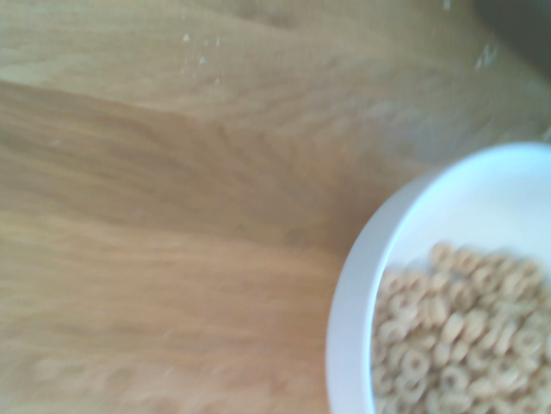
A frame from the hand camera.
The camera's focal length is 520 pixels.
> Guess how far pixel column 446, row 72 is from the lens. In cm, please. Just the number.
26.7
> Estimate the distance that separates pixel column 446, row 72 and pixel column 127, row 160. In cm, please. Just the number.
16.4
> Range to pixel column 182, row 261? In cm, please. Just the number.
22.0
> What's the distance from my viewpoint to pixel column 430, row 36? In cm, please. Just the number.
26.7
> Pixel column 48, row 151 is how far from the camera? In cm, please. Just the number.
20.7
